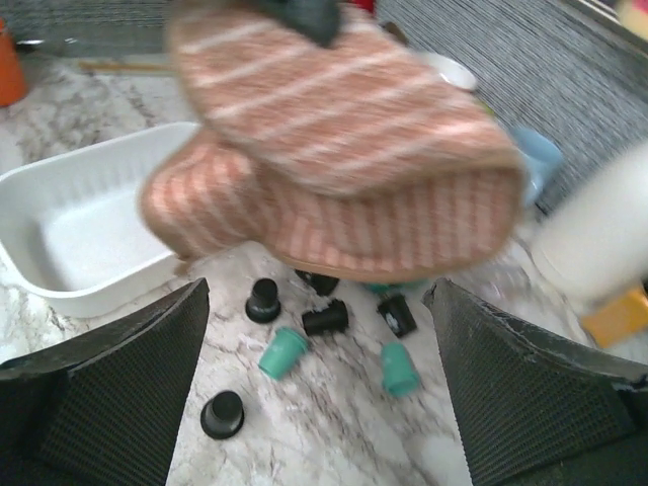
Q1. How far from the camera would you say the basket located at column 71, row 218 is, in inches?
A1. Around 16.8 inches.

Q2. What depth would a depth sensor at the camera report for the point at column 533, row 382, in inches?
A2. Around 3.1 inches.

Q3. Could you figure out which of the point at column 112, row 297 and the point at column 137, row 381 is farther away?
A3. The point at column 112, row 297.

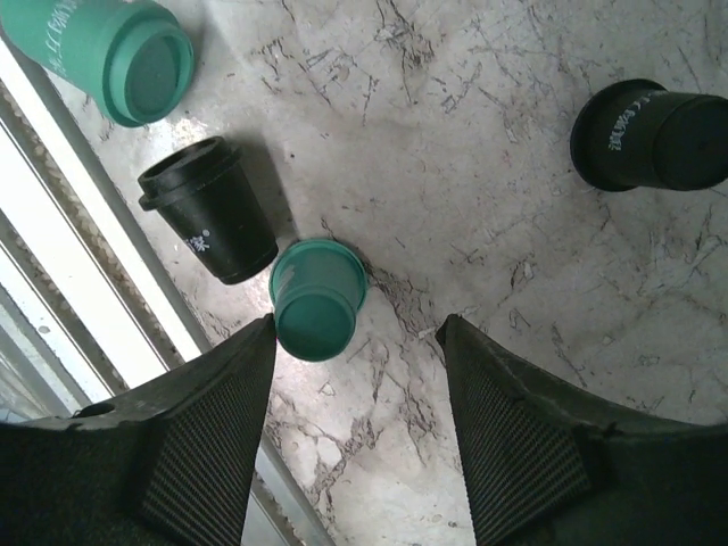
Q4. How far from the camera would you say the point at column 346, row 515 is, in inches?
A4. Around 8.7 inches.

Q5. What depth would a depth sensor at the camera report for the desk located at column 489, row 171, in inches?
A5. Around 6.4 inches.

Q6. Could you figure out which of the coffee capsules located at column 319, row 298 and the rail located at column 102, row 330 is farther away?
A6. The rail.

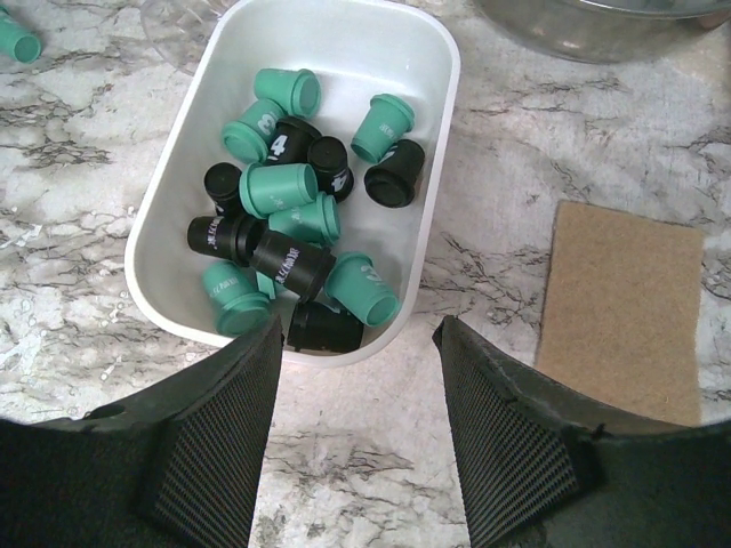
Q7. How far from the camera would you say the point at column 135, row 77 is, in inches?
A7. Around 14.2 inches.

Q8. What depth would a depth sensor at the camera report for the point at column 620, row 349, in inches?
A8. Around 11.5 inches.

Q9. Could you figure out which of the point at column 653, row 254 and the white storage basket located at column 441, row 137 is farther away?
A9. The point at column 653, row 254.

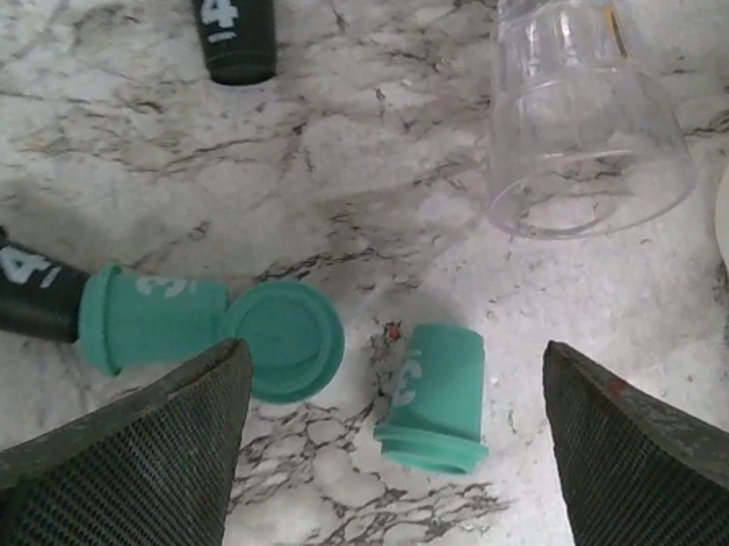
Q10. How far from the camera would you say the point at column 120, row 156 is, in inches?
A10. Around 9.5 inches.

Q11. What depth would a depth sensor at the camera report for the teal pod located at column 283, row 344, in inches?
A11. Around 7.3 inches.

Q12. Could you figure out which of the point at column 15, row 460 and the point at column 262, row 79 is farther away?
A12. The point at column 262, row 79.

